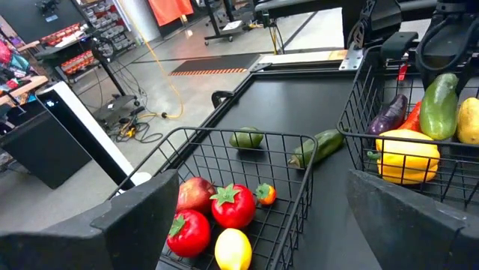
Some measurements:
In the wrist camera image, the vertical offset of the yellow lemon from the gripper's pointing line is 198 millimeters down.
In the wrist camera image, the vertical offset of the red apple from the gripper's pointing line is 173 millimeters down.
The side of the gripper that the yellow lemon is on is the left.
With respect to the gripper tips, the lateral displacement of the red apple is 91 millimeters to the left.
